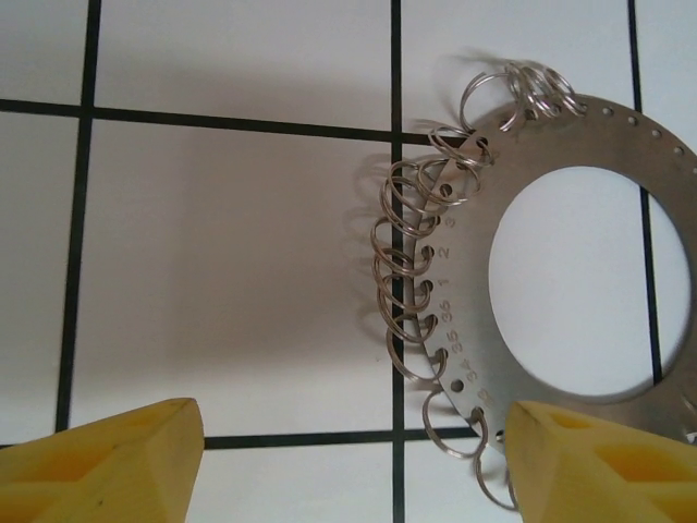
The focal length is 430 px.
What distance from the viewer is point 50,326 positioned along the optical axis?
0.124 metres

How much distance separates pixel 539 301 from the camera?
0.501ft

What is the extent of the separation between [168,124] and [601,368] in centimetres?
17.1

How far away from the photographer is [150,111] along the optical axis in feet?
0.447

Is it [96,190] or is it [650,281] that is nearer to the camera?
[96,190]

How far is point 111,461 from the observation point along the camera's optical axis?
67 millimetres

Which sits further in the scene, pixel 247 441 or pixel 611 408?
pixel 611 408

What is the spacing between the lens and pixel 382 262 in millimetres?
143

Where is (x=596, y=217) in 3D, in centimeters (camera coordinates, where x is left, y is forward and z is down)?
(-9.4, 16.1, -1.7)

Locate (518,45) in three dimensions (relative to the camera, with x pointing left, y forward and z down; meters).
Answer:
(-0.066, 0.163, -0.083)

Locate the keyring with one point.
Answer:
(588, 135)

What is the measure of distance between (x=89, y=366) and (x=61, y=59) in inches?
3.75

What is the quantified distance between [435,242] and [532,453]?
0.260 feet

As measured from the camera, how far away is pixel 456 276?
0.485 ft

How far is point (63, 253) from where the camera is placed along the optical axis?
5.01 inches

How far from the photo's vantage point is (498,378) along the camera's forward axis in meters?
0.146

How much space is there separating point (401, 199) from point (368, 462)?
0.086 metres
